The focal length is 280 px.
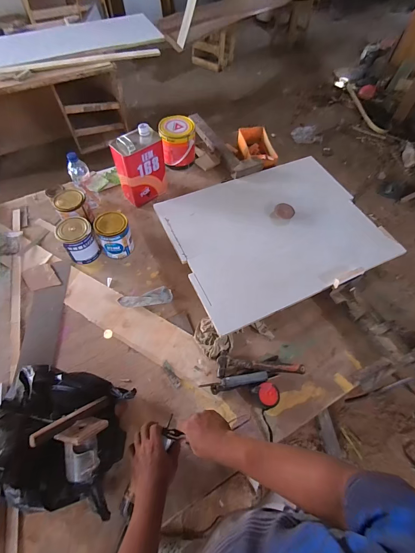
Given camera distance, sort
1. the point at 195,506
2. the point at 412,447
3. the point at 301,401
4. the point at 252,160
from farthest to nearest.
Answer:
the point at 412,447, the point at 195,506, the point at 252,160, the point at 301,401

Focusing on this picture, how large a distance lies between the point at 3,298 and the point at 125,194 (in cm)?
55.6

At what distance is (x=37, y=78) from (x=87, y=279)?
66.88 inches

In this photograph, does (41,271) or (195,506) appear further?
(195,506)

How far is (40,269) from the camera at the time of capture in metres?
0.945

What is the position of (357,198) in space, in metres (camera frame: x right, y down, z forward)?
(1.256, -0.654, 2.307)

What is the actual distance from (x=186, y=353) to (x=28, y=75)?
209.5 cm

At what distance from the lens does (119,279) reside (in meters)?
0.953

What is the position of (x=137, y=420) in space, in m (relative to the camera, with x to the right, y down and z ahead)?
(-0.188, 0.387, 0.740)

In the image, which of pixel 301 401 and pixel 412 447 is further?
pixel 412 447

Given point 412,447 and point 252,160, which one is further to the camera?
point 412,447

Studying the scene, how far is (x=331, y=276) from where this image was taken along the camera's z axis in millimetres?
884

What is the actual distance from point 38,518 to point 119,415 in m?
0.253

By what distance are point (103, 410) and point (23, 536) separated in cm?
27.6

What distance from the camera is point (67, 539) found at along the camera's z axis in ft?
1.970

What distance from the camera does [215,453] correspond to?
1.804 feet

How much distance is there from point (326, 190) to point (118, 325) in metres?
0.930

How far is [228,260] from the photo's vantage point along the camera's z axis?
0.903 meters

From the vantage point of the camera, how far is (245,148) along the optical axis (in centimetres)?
123.6

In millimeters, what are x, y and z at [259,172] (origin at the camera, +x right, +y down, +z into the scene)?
(215, -427, 1137)

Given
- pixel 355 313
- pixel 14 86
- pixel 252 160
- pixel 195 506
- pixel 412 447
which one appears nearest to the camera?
pixel 355 313

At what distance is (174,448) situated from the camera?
2.162 feet

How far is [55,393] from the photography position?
693 mm
